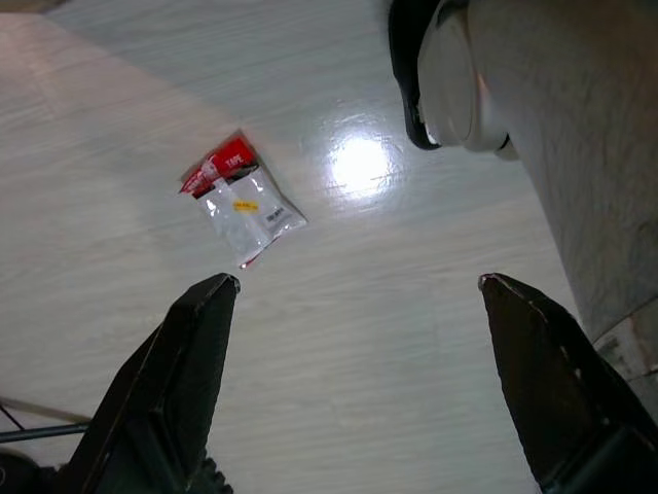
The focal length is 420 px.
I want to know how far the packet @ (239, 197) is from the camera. 594 millimeters.
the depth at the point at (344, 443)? 859 millimeters.
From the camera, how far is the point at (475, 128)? 221 millimeters.
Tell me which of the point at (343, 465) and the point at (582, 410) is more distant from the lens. The point at (343, 465).
